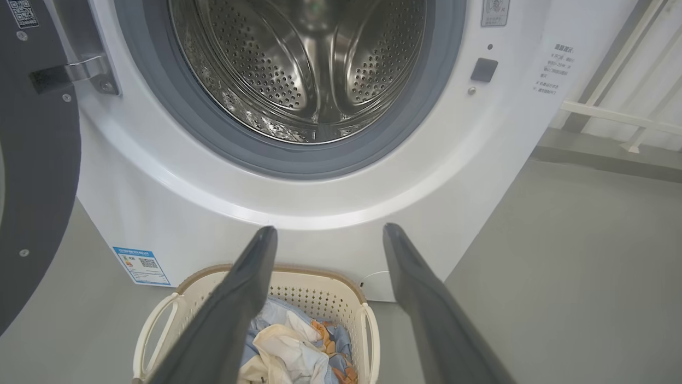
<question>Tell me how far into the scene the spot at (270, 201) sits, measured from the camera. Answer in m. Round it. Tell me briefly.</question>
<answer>The distance from the camera to the spot at (270, 201) is 0.38 metres.</answer>
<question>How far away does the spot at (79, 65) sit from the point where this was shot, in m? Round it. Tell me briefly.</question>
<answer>The spot at (79, 65) lies at roughly 0.23 metres from the camera.</answer>
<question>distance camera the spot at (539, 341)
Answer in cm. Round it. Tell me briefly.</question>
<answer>Looking through the camera, the spot at (539, 341) is about 52 centimetres away.</answer>
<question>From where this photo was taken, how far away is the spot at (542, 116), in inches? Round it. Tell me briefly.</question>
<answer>Along the camera's viewing axis, the spot at (542, 116) is 11 inches out.</answer>
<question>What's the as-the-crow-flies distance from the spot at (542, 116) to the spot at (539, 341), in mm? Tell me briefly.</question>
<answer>A string stretched from the spot at (542, 116) to the spot at (539, 341) would measure 476 millimetres.</answer>
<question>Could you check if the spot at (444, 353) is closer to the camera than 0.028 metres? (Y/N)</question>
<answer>N</answer>
